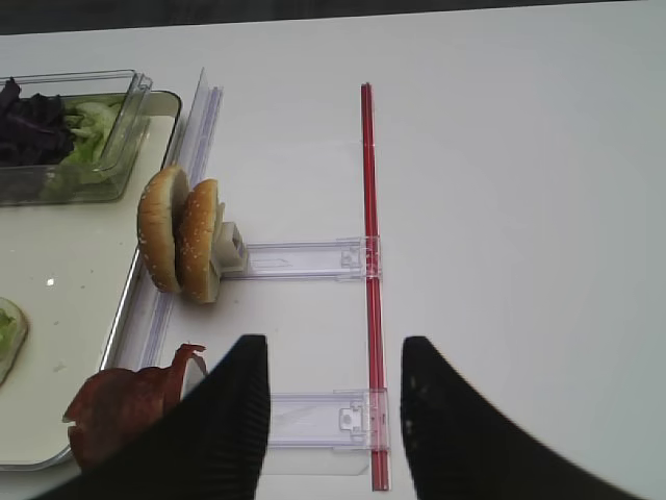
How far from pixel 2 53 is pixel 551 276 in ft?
2.24

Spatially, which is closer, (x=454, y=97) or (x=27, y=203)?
(x=27, y=203)

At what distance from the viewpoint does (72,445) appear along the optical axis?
28.3 centimetres

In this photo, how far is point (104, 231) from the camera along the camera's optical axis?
0.45 meters

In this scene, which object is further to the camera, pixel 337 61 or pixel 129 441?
pixel 337 61

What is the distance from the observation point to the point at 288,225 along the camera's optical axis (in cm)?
44.0

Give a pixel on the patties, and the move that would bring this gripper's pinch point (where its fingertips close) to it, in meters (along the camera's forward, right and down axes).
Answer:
(119, 405), offset (0.172, -0.124, 0.073)

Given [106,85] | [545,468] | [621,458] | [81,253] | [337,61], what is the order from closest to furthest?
[545,468] → [621,458] → [81,253] → [106,85] → [337,61]

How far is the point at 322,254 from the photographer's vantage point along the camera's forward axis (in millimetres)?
418

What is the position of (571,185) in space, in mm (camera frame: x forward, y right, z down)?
(447, 206, -42)

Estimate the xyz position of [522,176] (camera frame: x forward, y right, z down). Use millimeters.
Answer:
(458, 168, -52)

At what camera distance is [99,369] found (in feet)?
1.16

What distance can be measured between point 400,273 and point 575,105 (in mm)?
269

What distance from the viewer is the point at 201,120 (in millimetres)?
532

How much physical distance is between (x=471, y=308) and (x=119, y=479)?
1.121 feet

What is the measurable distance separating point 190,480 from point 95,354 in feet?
1.16

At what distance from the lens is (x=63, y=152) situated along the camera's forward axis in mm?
499

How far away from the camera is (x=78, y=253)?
43.4 centimetres
